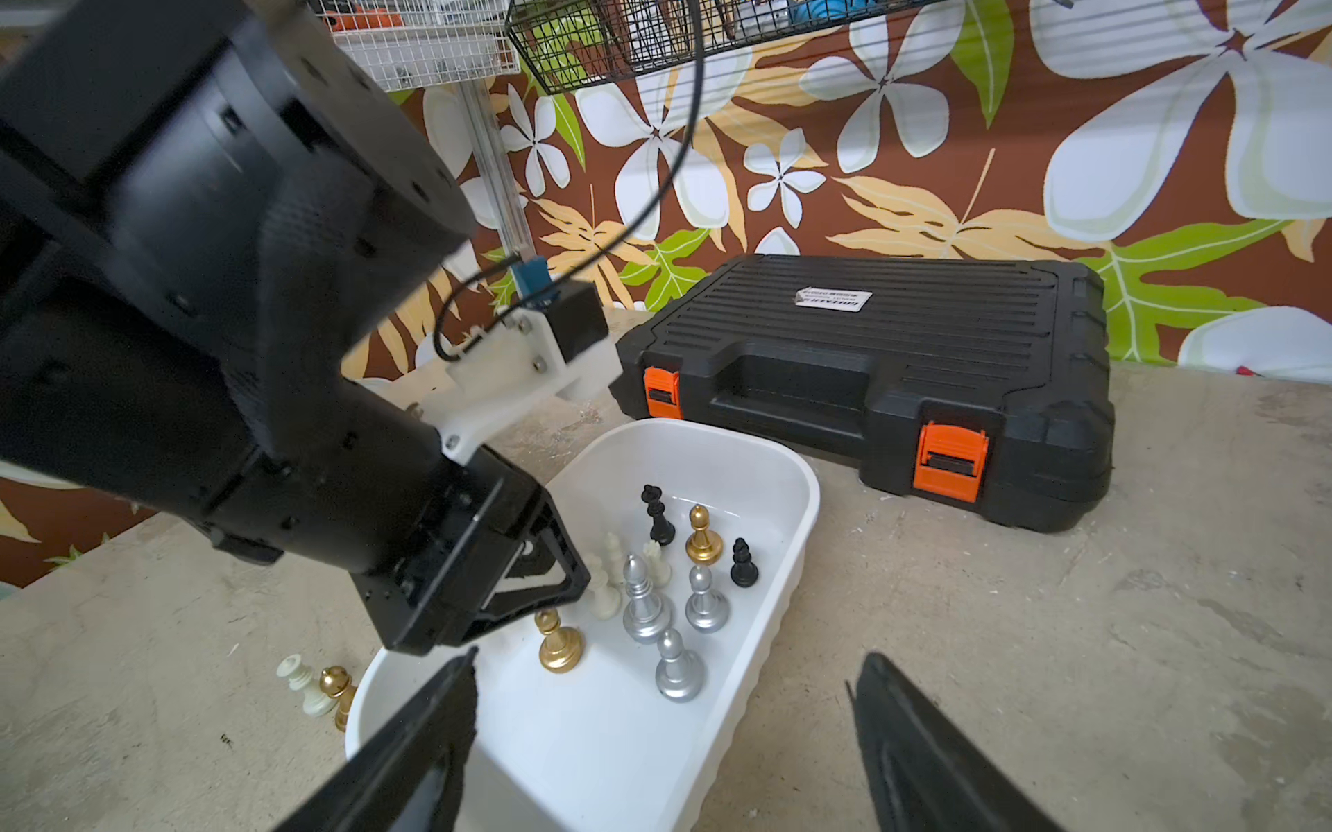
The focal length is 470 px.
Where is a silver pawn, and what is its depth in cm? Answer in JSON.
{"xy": [649, 611], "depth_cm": 27.4}
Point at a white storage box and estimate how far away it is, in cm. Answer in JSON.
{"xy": [590, 755], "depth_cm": 23.5}
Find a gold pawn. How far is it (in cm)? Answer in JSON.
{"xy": [562, 645], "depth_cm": 27.0}
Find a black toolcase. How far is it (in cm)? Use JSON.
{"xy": [945, 379], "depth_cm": 30.5}
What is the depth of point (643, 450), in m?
0.35
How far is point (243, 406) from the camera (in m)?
0.12
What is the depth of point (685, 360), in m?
0.39
